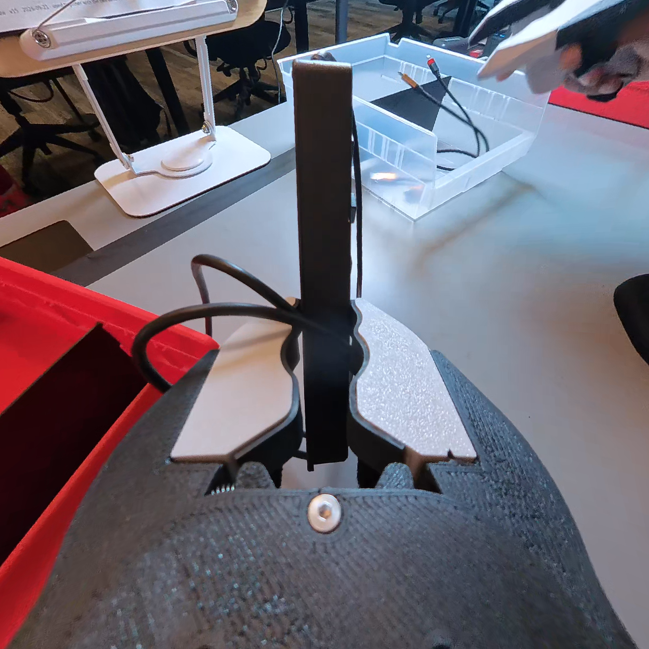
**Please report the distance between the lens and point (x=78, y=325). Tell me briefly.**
Looking through the camera, point (x=78, y=325) is about 8.2 inches away.

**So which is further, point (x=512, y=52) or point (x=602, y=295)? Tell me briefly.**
Out of point (x=512, y=52) and point (x=602, y=295), the one further from the camera is point (x=602, y=295).

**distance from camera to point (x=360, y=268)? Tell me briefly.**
Relative to the camera, point (x=360, y=268) sits at a depth of 11.9 inches.

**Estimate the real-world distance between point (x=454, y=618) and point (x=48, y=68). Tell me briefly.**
The 3D distance between point (x=454, y=618) and point (x=48, y=68) comes to 17.4 inches.

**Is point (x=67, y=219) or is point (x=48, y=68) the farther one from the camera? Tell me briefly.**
As for point (x=67, y=219) and point (x=48, y=68), the farther away is point (x=67, y=219).

